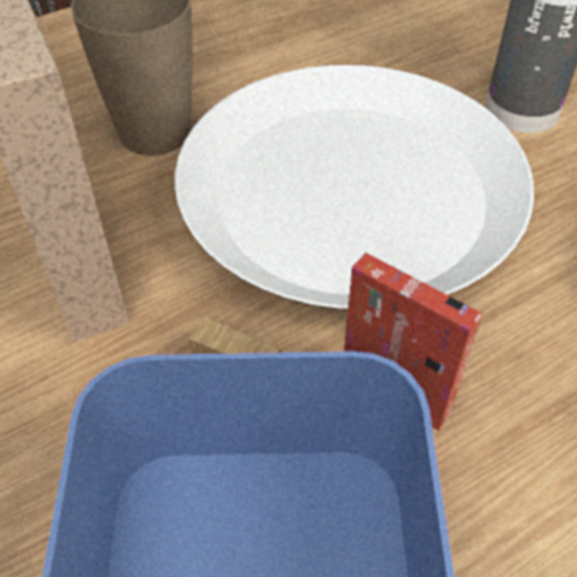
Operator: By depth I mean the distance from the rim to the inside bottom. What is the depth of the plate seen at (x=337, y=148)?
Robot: About 2 cm
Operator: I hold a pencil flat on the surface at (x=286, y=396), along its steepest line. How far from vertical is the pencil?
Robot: About 0 degrees
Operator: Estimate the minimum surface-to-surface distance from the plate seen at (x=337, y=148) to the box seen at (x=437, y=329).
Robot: About 2 cm
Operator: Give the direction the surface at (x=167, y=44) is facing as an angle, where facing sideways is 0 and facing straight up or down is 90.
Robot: About 4 degrees
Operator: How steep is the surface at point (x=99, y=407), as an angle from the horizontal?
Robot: About 90 degrees
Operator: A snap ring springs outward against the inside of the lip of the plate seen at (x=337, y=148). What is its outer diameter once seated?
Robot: About 24 cm
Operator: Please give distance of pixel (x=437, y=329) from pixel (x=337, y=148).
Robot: About 24 cm
